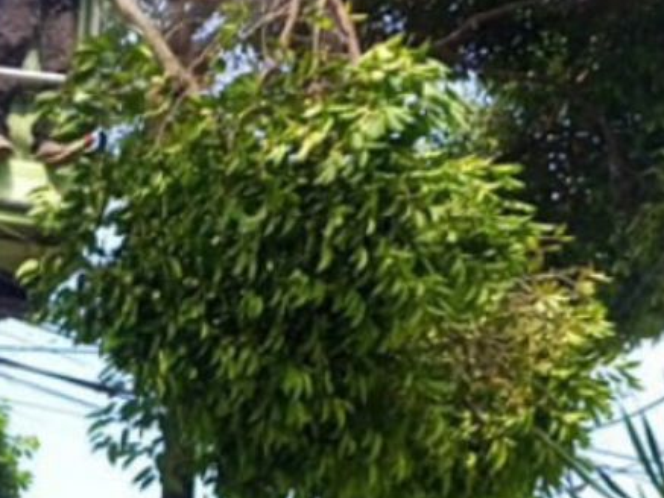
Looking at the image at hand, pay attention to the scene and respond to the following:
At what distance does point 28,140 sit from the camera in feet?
24.5

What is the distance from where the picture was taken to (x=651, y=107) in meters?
10.6

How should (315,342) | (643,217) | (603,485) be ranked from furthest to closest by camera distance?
(643,217) → (603,485) → (315,342)

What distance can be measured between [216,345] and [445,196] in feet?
2.71

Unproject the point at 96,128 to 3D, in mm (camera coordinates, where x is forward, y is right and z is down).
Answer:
(6468, -784, -402)

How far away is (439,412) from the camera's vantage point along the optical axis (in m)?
6.06

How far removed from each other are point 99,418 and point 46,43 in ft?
5.27

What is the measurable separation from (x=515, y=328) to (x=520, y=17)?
16.0 feet

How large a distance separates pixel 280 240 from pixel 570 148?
5130 mm

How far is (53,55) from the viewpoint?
7.47 metres

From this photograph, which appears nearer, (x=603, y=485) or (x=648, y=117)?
(x=603, y=485)

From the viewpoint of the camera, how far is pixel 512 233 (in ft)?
19.8

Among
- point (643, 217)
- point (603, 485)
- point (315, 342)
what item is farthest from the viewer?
point (643, 217)

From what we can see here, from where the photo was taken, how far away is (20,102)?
24.6 feet

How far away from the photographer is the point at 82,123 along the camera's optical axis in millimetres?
6463

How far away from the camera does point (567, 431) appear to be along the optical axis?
634 centimetres

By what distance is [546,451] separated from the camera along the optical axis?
20.6ft

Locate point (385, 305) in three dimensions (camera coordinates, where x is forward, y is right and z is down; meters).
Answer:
(5.79, 0.15, 0.17)

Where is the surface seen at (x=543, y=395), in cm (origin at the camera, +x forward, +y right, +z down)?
(622, 65, 45)

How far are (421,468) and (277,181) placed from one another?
1031mm

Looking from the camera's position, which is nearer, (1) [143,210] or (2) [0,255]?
(1) [143,210]

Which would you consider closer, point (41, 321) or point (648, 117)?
point (41, 321)

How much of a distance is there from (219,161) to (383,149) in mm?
536
